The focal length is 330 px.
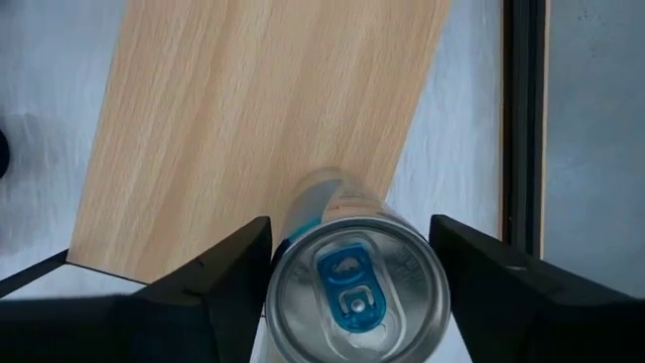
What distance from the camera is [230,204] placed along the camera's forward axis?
0.717 feet

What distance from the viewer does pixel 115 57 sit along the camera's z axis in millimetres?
205

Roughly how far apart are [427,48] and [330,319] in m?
0.187

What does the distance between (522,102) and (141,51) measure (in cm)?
27.8

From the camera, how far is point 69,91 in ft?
0.824

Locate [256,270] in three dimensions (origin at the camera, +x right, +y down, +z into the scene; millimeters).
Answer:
(-17, 23, 87)

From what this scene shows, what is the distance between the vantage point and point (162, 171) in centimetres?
21.5

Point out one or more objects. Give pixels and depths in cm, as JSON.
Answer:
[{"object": "shelf board", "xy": [252, 120], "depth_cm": 21.3}]

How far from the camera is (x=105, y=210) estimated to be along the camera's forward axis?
0.710 feet

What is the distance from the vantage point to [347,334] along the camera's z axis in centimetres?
9.0

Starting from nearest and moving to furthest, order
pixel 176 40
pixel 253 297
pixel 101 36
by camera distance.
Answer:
pixel 253 297
pixel 176 40
pixel 101 36

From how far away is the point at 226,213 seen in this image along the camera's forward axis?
0.719 ft

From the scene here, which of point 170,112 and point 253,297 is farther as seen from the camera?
point 170,112

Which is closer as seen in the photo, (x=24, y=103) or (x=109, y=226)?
(x=109, y=226)

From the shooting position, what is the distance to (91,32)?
9.73 inches

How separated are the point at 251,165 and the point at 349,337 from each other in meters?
0.147

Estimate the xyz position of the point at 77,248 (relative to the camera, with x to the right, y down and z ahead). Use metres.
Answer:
(-0.164, 0.044, 0.219)

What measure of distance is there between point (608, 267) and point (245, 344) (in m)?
0.339
